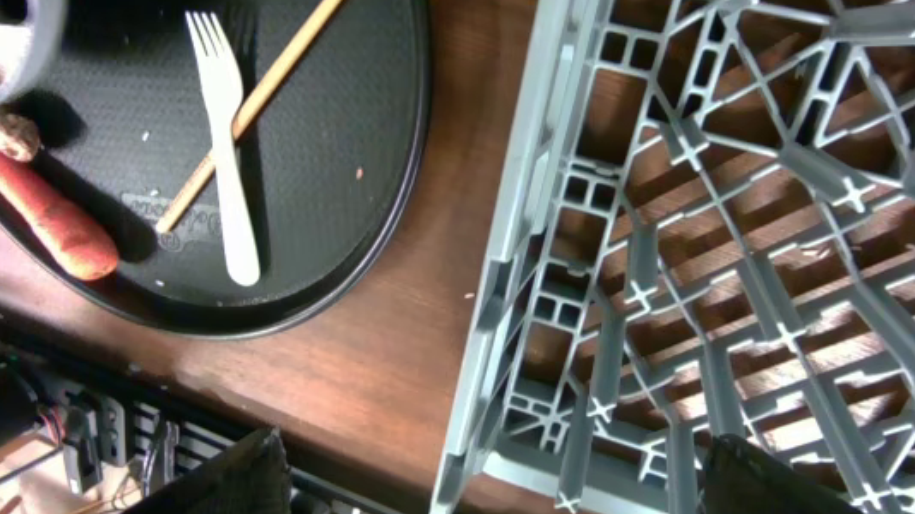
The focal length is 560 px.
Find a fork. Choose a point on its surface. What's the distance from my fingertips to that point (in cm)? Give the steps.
Where the fingertips would meet: at (494, 462), depth ≈ 9.5 cm
Fork: at (220, 76), depth ≈ 31.4 cm
Forward = object depth - fingertip depth = 31.4 - 9.5 = 21.9 cm
Right of the fingertips ≈ -15.6 cm
Down from the fingertips ≈ -13.8 cm
Distance = √(forward² + right² + down²) = √(21.9² + (-15.6)² + (-13.8)²) = 30.2 cm
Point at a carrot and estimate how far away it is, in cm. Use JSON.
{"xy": [76, 240], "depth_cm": 35.6}
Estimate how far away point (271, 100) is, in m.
0.315
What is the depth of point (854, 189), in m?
0.175
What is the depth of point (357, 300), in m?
0.354
